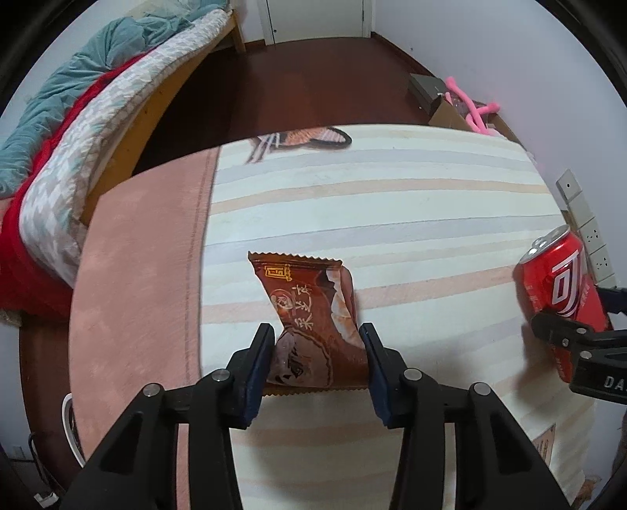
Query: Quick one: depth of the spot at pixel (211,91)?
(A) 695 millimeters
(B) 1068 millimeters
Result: (B)
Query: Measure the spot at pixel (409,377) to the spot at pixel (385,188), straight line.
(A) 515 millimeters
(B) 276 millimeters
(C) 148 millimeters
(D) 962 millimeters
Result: (C)
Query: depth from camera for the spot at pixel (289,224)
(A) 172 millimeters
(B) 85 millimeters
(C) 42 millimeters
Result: (A)
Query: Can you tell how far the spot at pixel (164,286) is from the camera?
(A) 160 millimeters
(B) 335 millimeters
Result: (A)
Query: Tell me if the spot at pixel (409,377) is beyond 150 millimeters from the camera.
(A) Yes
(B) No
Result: (B)
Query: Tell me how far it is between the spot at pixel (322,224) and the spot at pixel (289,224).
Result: 24 millimeters
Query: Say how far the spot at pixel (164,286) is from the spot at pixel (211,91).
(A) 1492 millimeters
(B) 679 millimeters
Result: (A)
